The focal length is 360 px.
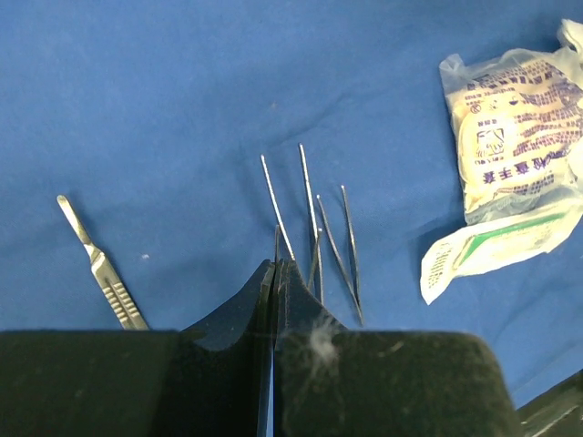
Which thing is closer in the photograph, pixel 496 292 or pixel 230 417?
pixel 230 417

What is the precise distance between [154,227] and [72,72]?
7.3 centimetres

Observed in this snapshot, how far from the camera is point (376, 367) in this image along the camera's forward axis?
0.102 ft

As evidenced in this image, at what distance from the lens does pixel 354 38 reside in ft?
0.61

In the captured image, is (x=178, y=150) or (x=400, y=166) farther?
(x=400, y=166)

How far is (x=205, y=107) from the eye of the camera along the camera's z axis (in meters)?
0.17

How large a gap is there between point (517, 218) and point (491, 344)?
11.7cm

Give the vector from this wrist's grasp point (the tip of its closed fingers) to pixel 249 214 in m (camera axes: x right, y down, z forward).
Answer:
(-0.017, -0.023, 0.037)

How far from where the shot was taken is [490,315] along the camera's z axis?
278mm

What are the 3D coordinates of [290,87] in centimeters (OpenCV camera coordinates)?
(-0.2, -6.8, 18.0)

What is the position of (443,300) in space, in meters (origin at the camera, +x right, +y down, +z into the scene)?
(0.106, 0.056, 0.255)

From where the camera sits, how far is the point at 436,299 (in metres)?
0.25

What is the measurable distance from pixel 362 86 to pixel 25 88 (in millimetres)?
155

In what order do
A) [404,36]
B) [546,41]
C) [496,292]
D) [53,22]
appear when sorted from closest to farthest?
[53,22]
[404,36]
[546,41]
[496,292]

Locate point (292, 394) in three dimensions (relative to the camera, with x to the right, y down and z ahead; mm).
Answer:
(0, 14, 30)

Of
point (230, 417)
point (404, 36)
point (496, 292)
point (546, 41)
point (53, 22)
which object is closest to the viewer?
point (230, 417)

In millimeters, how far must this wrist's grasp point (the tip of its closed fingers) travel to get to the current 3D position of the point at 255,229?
44

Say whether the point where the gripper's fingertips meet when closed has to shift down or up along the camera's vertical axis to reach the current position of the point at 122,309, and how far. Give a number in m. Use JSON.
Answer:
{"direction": "down", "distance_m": 0.023}

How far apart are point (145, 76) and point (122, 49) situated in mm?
13

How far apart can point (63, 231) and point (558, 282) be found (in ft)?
1.18

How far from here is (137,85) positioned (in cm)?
15.6

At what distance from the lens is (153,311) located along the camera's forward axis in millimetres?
179

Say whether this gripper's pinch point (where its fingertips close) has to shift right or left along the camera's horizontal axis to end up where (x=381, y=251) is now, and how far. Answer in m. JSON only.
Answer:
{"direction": "right", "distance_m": 0.061}

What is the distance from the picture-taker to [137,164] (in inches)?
6.40

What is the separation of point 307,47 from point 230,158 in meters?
0.07

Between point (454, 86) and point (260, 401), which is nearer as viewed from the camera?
point (260, 401)

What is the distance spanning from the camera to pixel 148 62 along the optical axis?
0.511 ft
